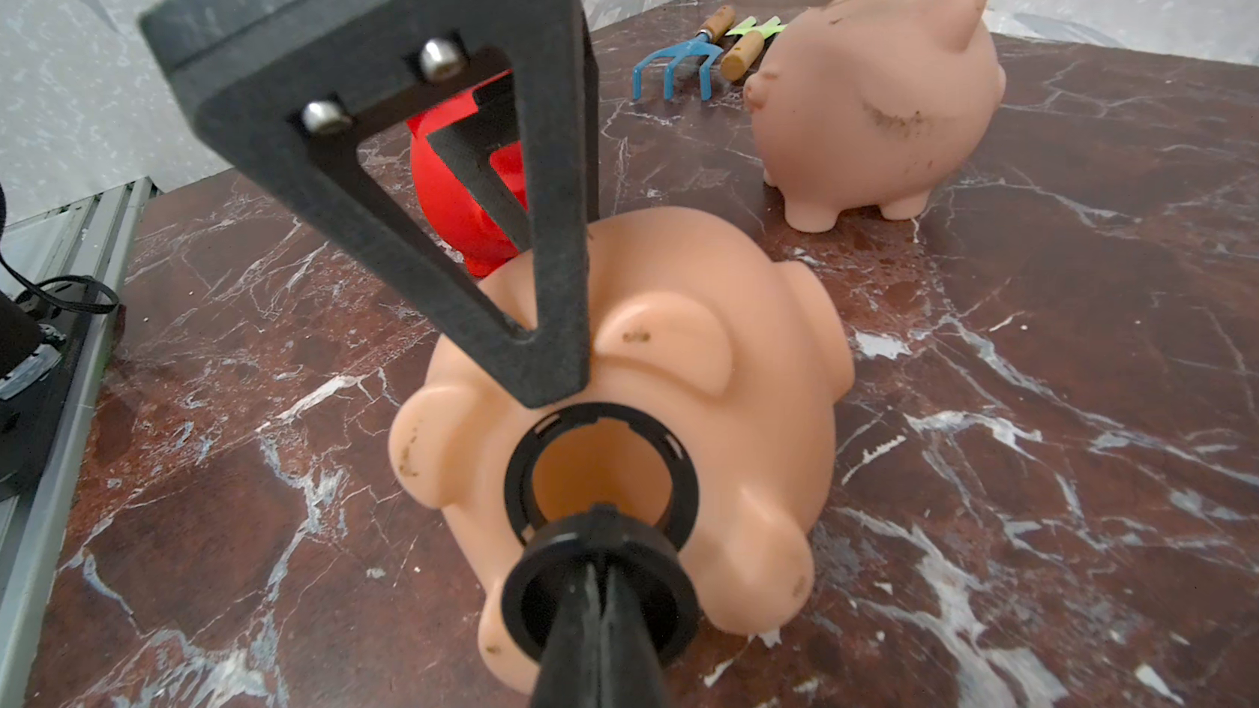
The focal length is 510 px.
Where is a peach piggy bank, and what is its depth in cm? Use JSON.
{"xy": [722, 370], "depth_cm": 10.4}
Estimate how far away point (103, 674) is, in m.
0.177
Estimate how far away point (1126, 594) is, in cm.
14.5
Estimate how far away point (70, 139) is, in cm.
50.3
